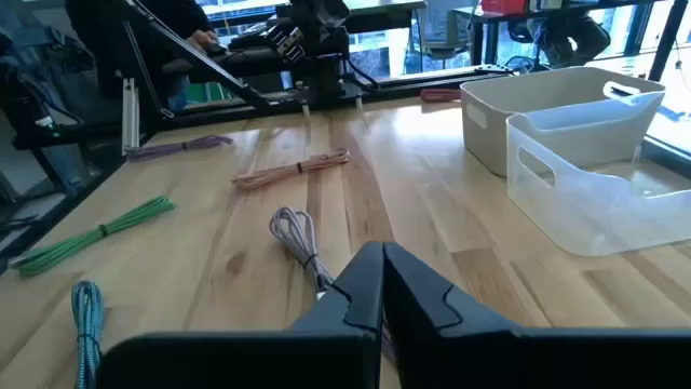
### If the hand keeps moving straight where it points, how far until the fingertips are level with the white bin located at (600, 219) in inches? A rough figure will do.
6

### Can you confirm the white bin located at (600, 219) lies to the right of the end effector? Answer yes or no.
yes

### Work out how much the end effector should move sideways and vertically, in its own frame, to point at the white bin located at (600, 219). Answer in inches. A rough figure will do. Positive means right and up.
7, -2

